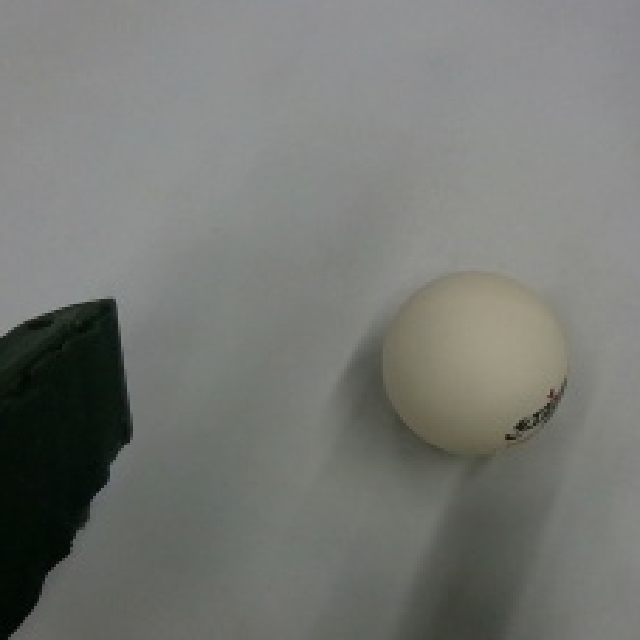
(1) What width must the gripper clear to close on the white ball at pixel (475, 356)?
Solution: 3.8 cm.
